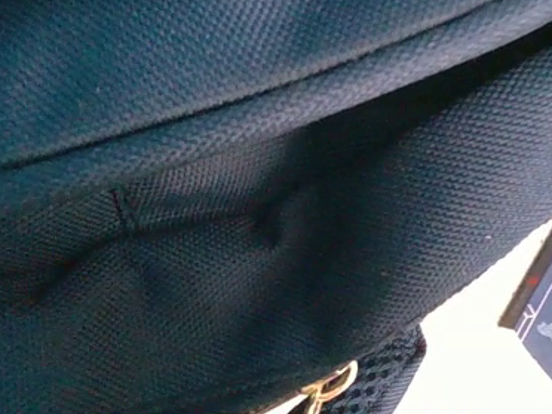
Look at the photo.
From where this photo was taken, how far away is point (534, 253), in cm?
30.5 cm

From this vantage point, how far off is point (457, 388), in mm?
266 mm

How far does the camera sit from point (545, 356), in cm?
29.2 cm

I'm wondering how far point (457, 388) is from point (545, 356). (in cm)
6.2 cm

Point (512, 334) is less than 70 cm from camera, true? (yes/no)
yes

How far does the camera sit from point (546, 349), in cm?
29.3 cm

